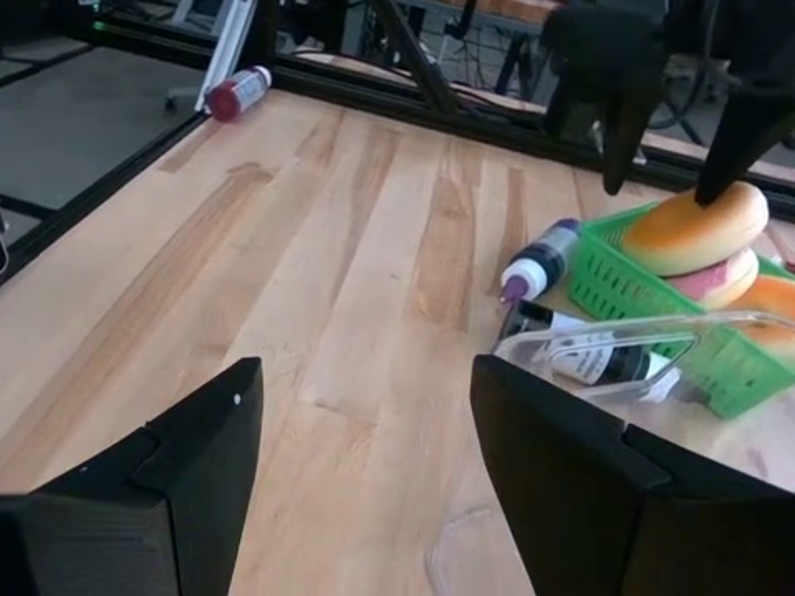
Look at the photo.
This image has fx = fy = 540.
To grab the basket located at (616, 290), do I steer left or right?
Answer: right
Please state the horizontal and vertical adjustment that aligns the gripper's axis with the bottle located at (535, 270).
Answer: 13.0 centimeters to the right; 5.9 centimeters down
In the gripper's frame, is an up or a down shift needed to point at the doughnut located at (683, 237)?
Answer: down
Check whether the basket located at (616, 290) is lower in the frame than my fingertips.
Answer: no
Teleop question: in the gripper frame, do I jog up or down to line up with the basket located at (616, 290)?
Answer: down
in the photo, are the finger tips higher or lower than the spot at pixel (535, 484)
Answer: higher
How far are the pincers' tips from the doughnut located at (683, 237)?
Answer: 31.2 centimeters
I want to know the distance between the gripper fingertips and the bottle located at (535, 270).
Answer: 29.1 centimeters
